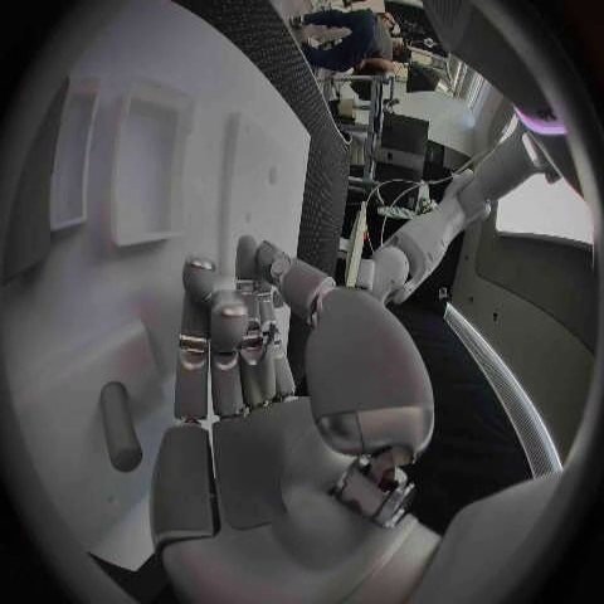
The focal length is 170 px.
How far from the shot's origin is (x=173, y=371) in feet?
0.388

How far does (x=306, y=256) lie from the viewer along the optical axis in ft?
1.172

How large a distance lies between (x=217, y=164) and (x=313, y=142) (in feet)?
0.767

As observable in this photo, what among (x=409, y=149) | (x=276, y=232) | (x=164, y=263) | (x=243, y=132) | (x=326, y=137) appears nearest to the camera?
(x=164, y=263)

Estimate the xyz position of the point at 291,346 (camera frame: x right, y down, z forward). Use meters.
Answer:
(-0.015, 0.090, 0.411)

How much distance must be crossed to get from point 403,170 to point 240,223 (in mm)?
1259

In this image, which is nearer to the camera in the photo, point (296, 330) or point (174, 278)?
point (174, 278)

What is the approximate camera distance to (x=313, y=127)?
24.9 cm

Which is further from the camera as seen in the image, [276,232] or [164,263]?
[276,232]

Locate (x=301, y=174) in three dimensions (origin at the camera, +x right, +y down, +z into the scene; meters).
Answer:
(0.006, -0.167, 0.247)

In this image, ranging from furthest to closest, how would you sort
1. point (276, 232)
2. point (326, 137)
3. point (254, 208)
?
point (326, 137) → point (276, 232) → point (254, 208)

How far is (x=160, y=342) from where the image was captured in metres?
0.104

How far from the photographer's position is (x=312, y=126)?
0.800 feet

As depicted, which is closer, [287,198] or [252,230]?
[252,230]

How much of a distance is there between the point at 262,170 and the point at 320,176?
21.4cm

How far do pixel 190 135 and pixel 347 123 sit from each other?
1.309 meters

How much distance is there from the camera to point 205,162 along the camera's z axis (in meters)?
0.103

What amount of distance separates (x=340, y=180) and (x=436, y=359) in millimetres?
1922

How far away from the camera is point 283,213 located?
22.7 centimetres

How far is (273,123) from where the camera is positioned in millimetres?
155

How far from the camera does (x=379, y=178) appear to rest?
3.356 ft

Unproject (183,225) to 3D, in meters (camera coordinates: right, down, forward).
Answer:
(-0.085, -0.045, 0.103)

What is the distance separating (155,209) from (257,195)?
0.108 meters
